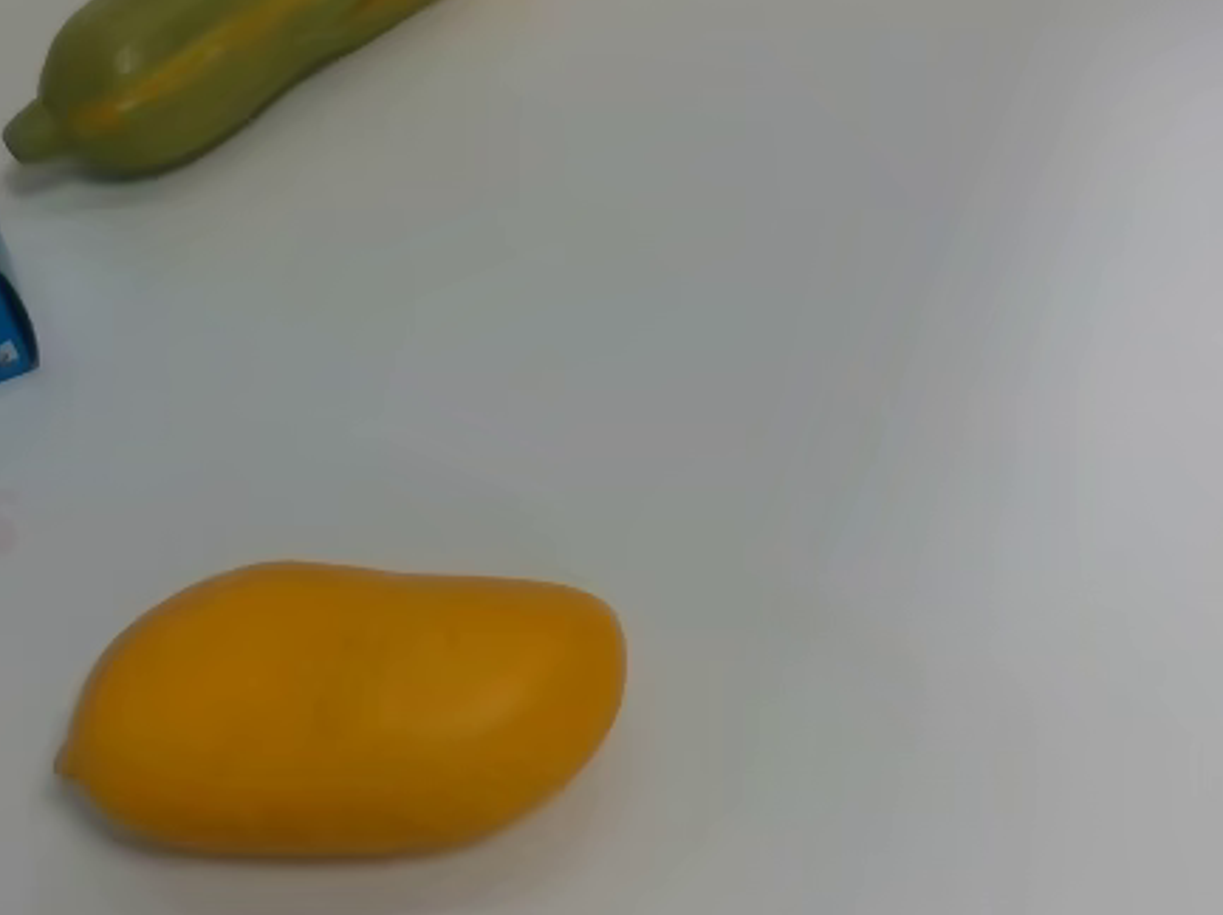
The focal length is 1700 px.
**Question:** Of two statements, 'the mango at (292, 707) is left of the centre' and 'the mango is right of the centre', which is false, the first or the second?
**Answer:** the second

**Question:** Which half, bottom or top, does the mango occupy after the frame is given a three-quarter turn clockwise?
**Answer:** bottom

